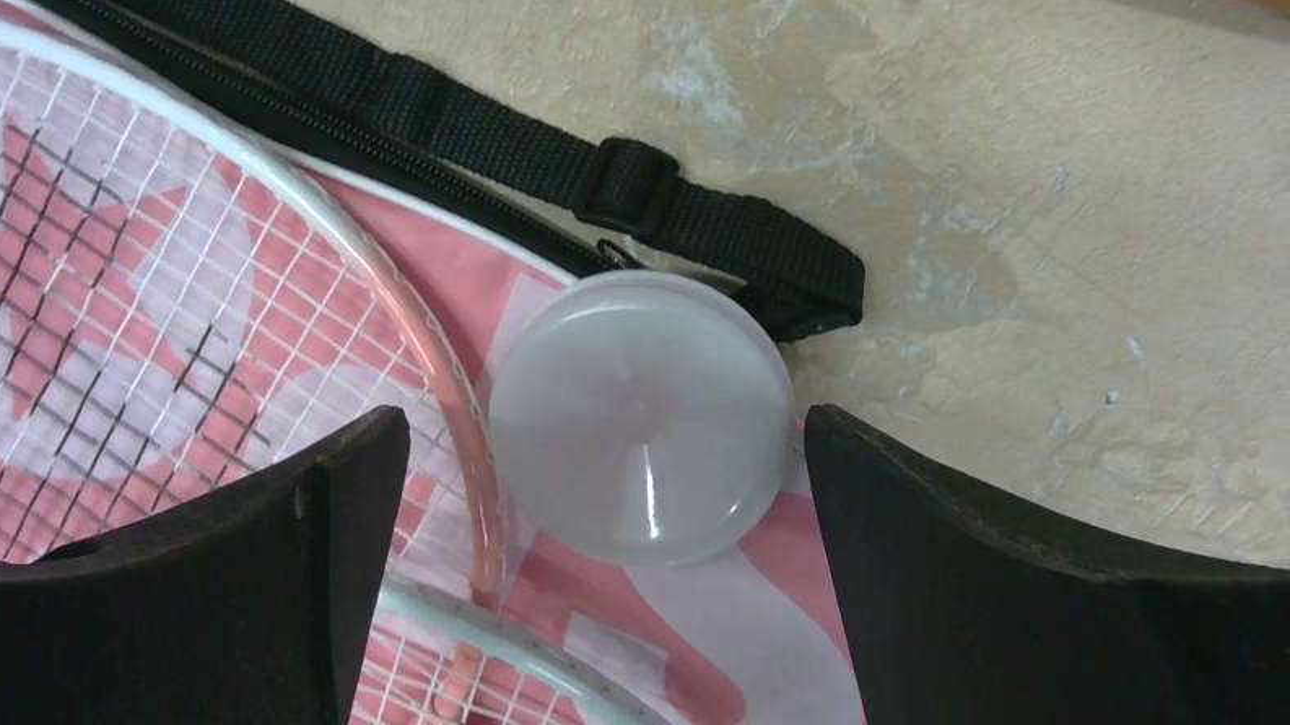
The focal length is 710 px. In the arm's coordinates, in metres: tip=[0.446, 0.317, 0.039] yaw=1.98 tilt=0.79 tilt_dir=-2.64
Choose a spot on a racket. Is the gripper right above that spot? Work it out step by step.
Racket: at (171, 319)
Spot straight below the gripper: (605, 418)
Gap right in the image: about -0.104 m
Gap up in the image: about 0.020 m
Image right, in the arm's axes = (cos(yaw), sin(yaw)) = (cos(1.98), sin(1.98)) = (-0.398, 0.917)
Image up, in the arm's axes = (-sin(yaw), cos(yaw)) = (-0.917, -0.398)
Move = gap right * image right + gap up * image up = -0.104 * (-0.398, 0.917) + 0.020 * (-0.917, -0.398) = (0.023, -0.103) m
Goal = tip + move = (0.446, 0.317) + (0.023, -0.103) = (0.469, 0.214) m
Distance to move = sqrt(0.023^2 + (-0.103)^2) = 0.106 m
Lined up (within 0.02 m)? 0.106 >= 0.02, so no
